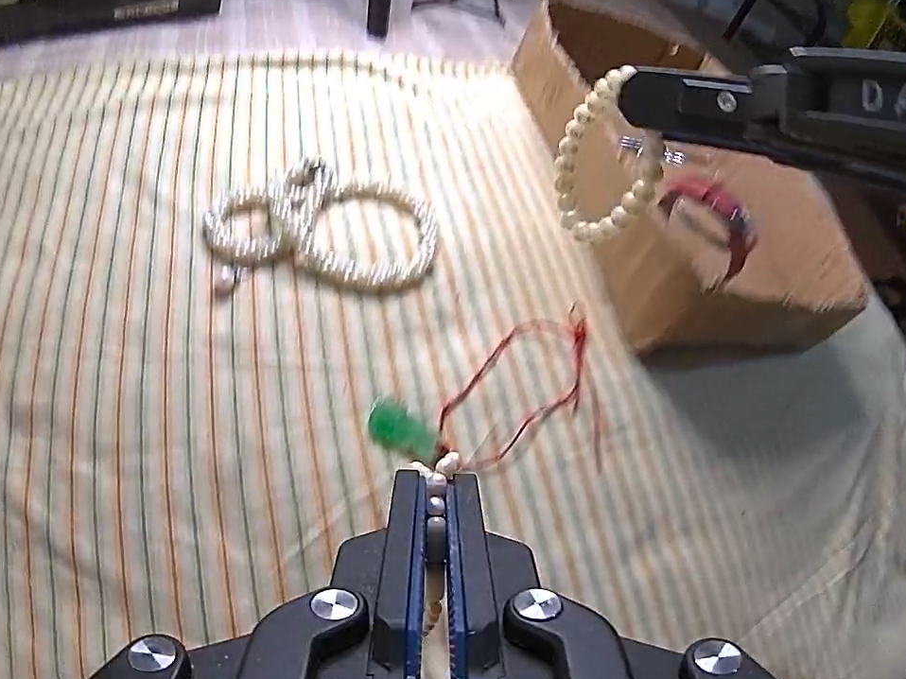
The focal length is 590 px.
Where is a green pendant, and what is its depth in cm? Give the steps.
Pixel: (396, 426)
Opposite edges: (368, 414), (437, 448)
Apparent size = √((437 - 368)² + (448 - 414)²) = 77 px
Actual size ≈ 3.0 cm
Depth = focal length · actual size / apparent size = 590 · 3.0 / 77 = 23.0 cm
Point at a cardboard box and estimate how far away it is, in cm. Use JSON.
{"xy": [675, 275], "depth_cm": 24.2}
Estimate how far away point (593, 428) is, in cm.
25.3
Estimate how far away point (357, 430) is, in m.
0.222
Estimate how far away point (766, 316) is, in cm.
25.7
